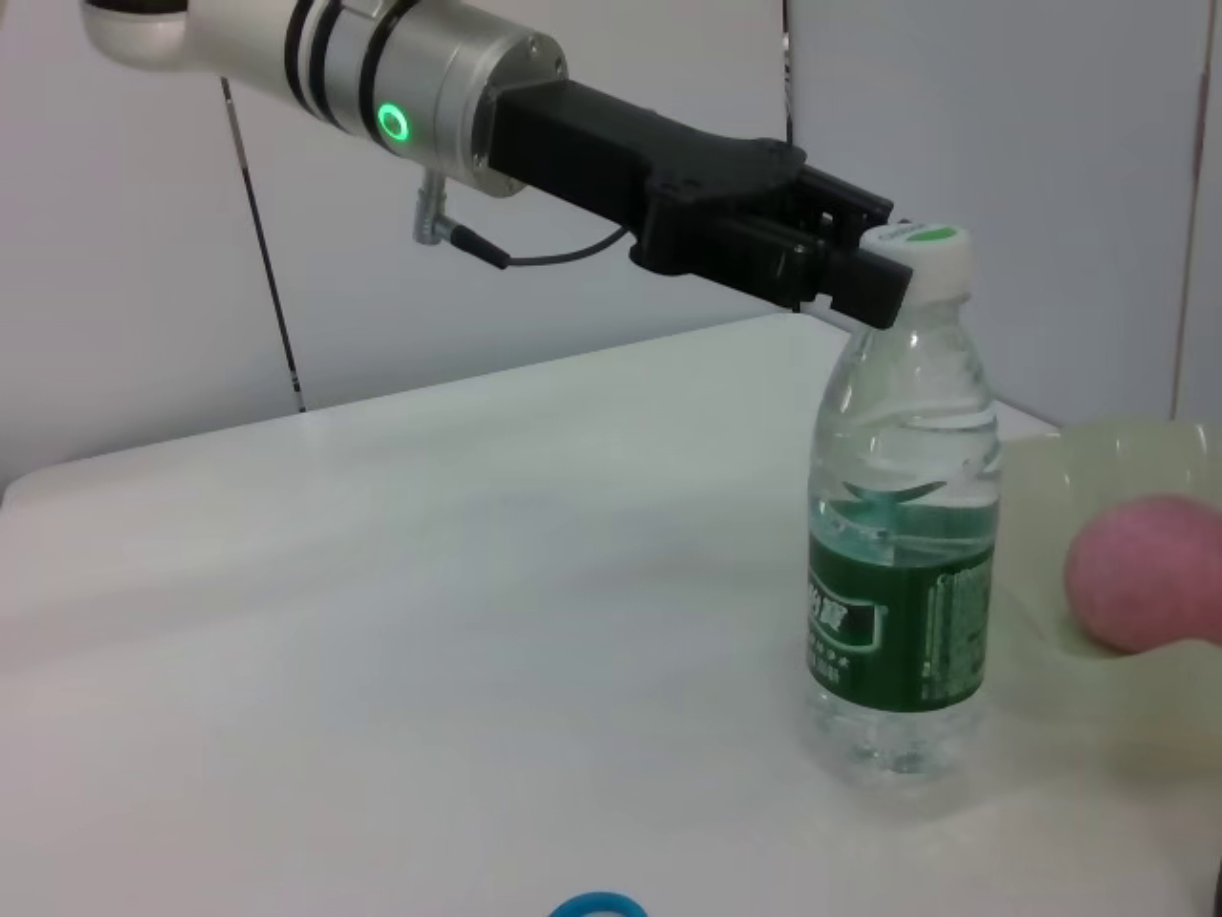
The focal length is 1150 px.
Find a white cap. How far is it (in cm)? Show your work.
Location: (936, 249)
Edges: (916, 224), (916, 304)
Apparent size = 304 - 224 = 80 px
Actual size ≈ 2.6 cm
Depth = focal length · actual size / apparent size = 1150 · 2.6 / 80 = 37.4 cm
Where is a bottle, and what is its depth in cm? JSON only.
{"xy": [905, 459], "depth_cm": 35.3}
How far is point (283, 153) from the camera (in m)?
0.797
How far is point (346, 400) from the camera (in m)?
0.879
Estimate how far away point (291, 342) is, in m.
0.849
